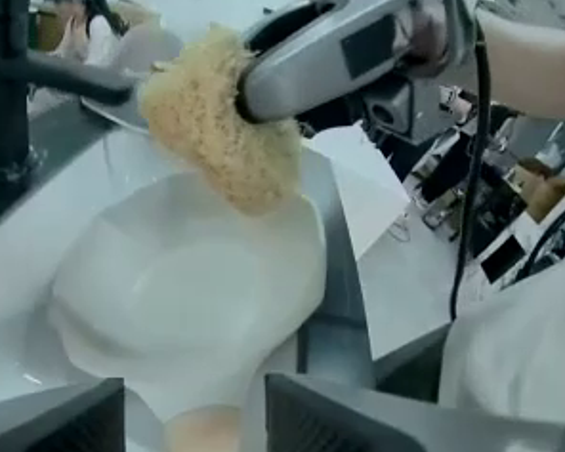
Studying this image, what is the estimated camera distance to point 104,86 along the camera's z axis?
18.4 centimetres

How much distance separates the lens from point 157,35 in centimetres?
95.4

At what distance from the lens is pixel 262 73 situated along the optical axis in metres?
0.109

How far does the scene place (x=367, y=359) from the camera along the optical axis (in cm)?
30.5

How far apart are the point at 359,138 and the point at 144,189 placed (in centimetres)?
158.4

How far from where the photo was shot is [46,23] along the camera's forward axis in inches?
67.38

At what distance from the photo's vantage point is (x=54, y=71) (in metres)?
0.167

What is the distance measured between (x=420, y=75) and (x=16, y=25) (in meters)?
0.290

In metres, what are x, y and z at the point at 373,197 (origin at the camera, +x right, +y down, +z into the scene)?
(0.414, -0.129, 1.363)

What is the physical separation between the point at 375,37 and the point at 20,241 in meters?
0.340

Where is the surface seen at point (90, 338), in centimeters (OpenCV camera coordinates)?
(-19.6, 12.4, 24.7)

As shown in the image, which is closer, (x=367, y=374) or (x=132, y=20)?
(x=367, y=374)

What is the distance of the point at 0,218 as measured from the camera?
18.7 cm

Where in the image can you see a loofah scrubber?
(226,128)

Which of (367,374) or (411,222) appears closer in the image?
(367,374)

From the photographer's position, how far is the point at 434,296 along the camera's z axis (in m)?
2.228

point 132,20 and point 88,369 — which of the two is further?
point 132,20

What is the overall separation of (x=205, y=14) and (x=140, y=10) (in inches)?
77.12
